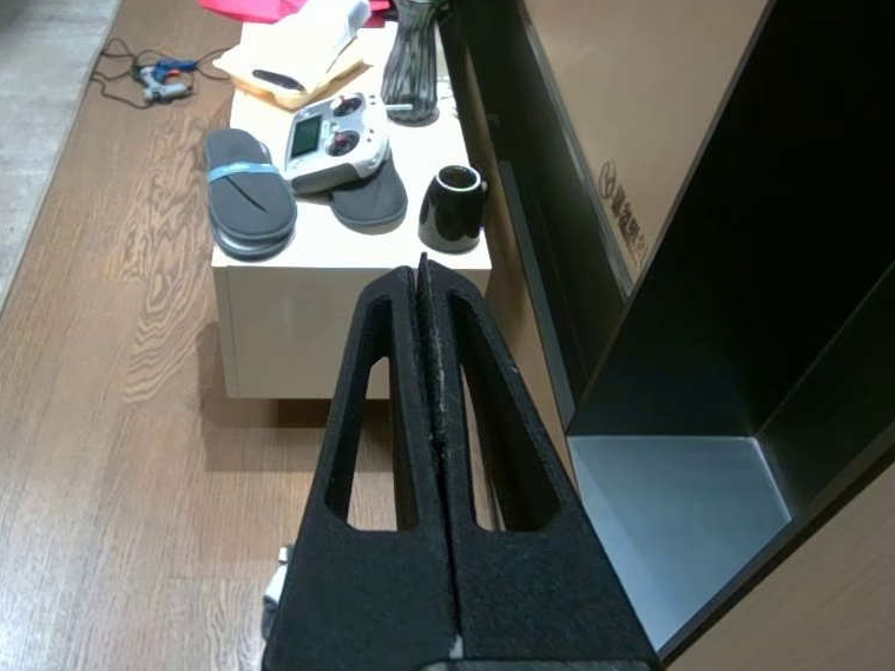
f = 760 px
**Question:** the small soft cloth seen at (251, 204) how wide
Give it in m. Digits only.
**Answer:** 0.114

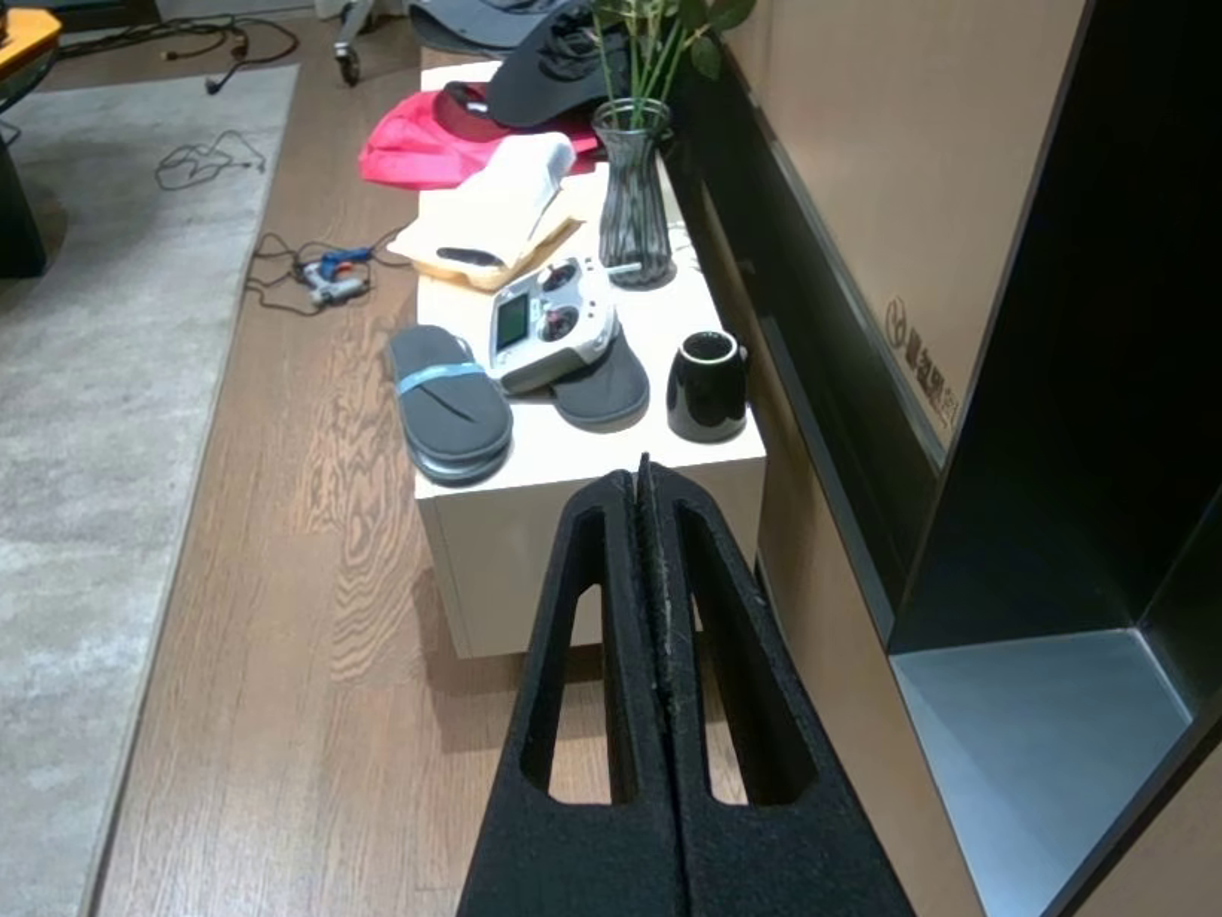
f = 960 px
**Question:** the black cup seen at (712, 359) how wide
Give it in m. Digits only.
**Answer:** 0.084

